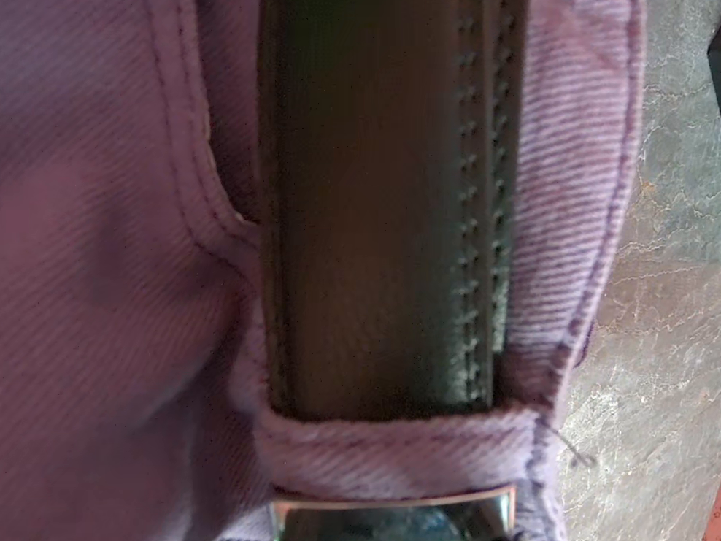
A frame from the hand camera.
### Depth to the surface at (660, 155), please. Measure in meters.
The camera sees the surface at (660, 155) at a depth of 0.295 m.

### From the belt @ (386, 125), how far is the surface at (700, 93)? Measure in meters.
The distance of the belt @ (386, 125) from the surface at (700, 93) is about 0.326 m.

### The surface at (660, 155) from the surface at (704, 385), distance? Measure in meters.
The distance separating the surface at (660, 155) and the surface at (704, 385) is roughly 0.253 m.

